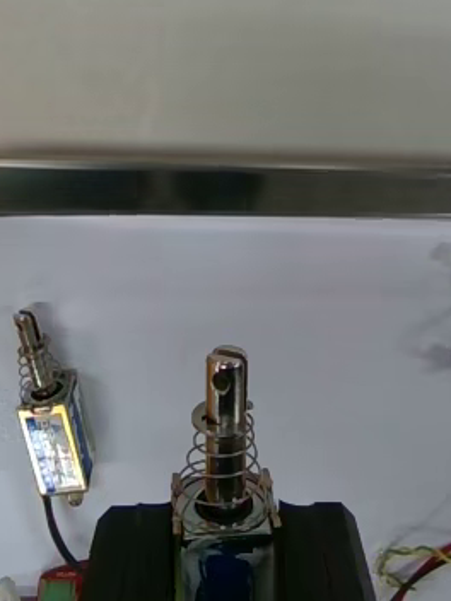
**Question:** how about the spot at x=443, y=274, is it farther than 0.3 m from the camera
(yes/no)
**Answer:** No.

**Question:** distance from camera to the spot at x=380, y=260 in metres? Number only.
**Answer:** 0.192

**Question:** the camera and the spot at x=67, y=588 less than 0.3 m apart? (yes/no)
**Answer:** Yes.

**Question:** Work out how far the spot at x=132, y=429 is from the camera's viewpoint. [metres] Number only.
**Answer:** 0.204

